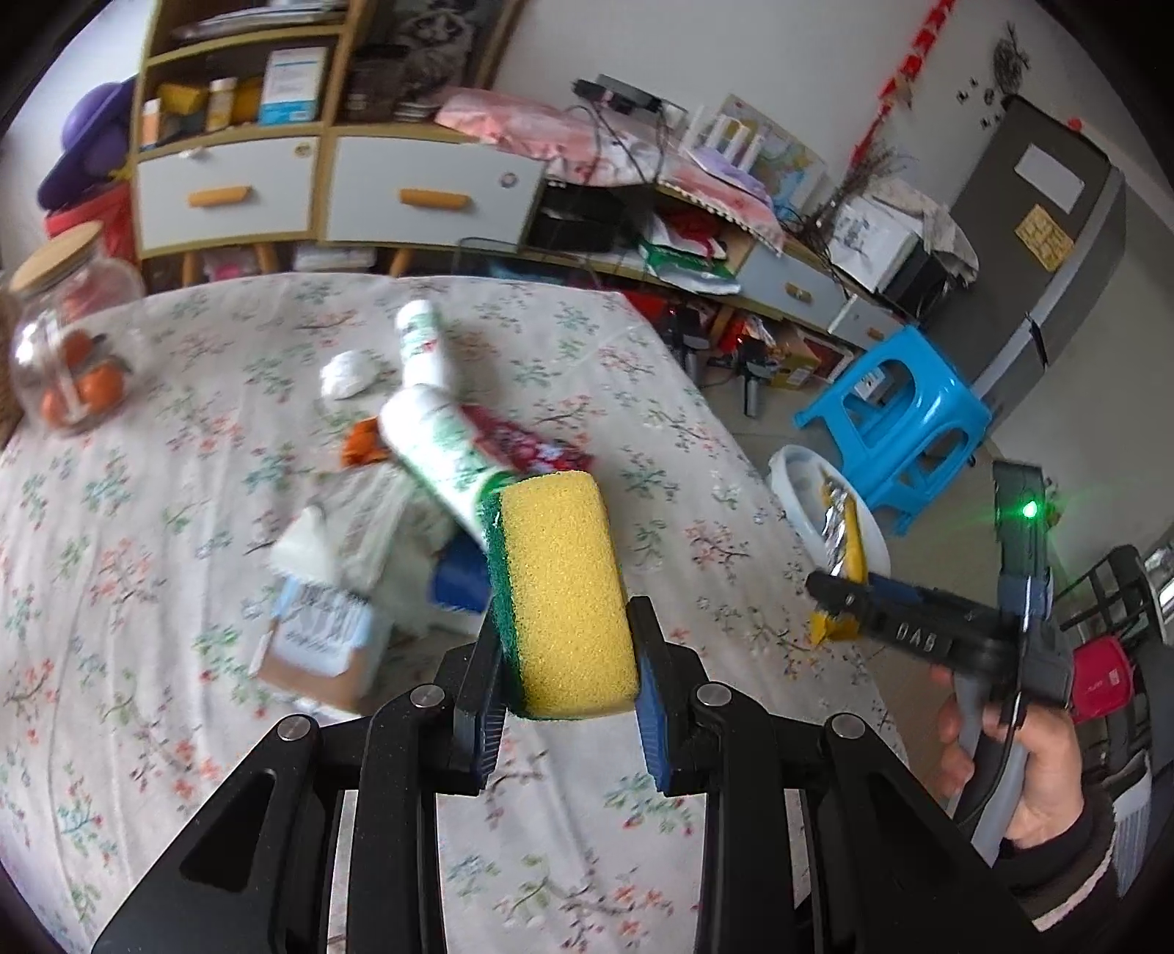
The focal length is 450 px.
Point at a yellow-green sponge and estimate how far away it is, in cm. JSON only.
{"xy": [560, 614], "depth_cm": 9.6}
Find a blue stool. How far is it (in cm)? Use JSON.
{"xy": [882, 442], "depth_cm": 88.0}
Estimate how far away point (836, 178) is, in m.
0.975
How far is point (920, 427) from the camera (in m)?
0.789
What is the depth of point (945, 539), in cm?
121.3
